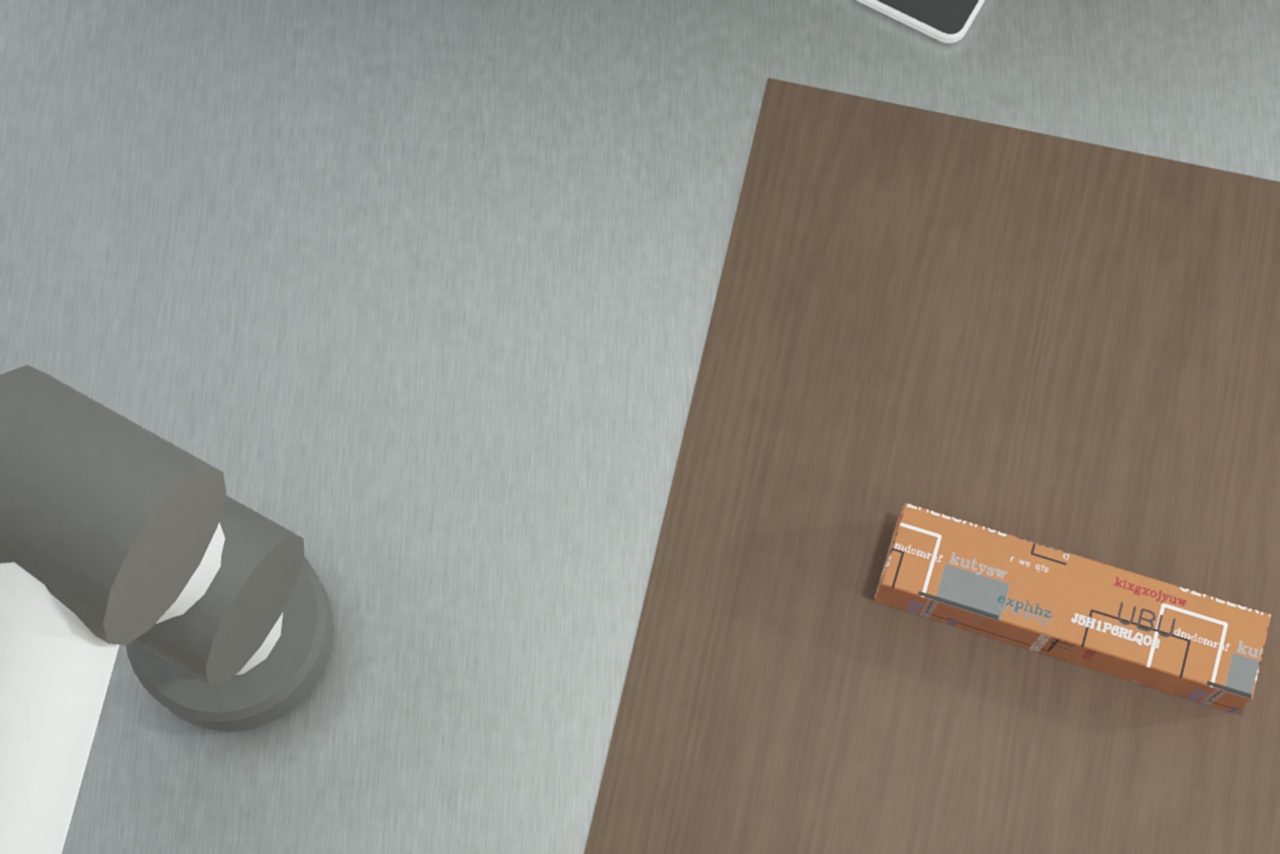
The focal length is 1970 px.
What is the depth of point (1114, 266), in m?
1.130
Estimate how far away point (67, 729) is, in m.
0.767
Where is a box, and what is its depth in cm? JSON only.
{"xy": [1073, 608], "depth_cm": 102.5}
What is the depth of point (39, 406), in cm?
76.5
